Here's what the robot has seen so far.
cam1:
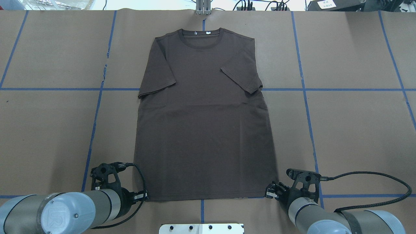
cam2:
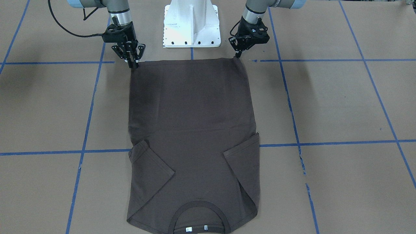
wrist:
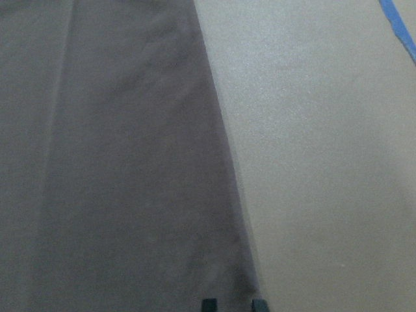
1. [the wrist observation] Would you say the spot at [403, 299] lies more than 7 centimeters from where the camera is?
yes
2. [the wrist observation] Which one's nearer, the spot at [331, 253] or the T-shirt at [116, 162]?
spot at [331, 253]
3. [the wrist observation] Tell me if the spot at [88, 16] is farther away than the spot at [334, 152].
yes
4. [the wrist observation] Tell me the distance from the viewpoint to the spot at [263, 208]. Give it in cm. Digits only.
18.4
